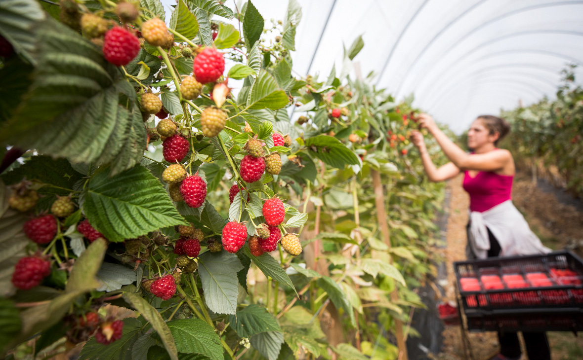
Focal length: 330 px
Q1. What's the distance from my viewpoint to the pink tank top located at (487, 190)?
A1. 2.027 m

